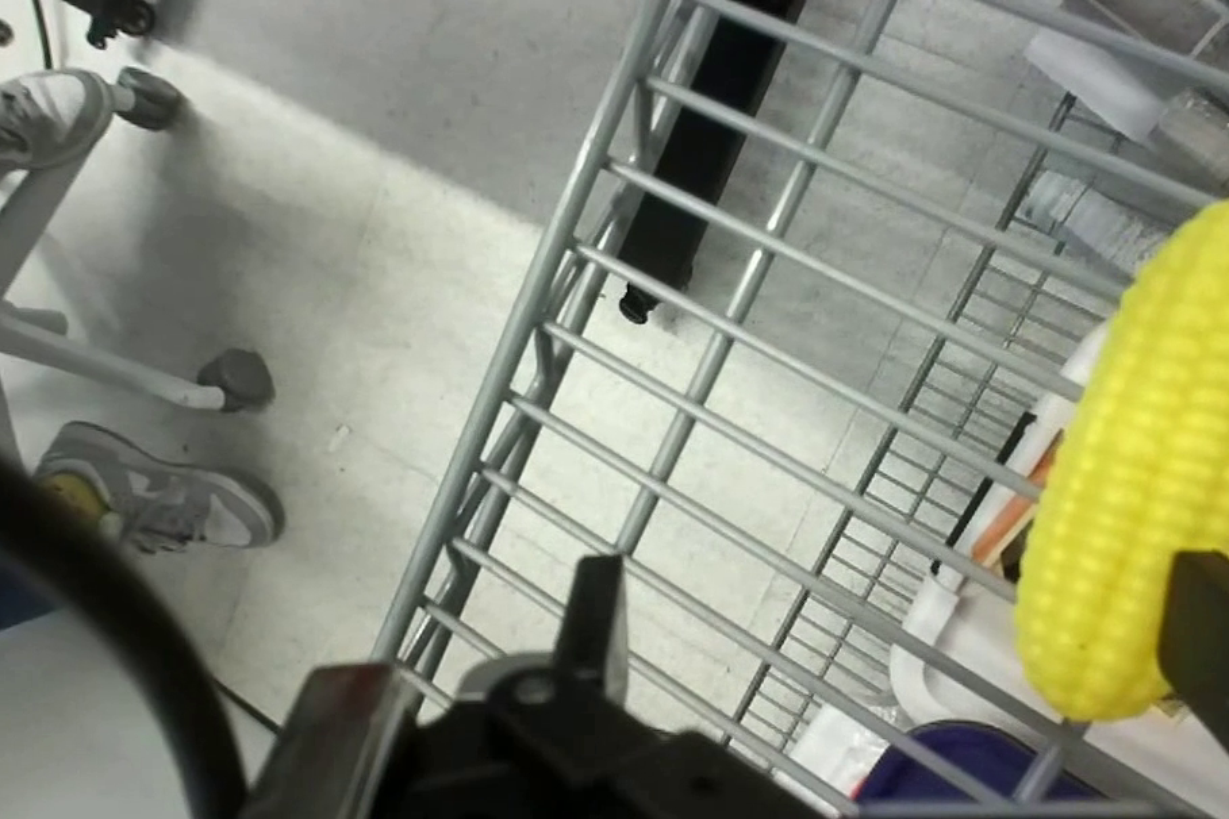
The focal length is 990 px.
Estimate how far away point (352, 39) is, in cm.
111.4
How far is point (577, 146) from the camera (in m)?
1.02
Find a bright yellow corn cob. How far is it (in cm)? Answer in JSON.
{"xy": [1160, 477], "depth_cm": 15.8}
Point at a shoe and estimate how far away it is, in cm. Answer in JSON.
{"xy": [180, 504], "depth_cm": 118.7}
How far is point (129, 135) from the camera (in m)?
1.26
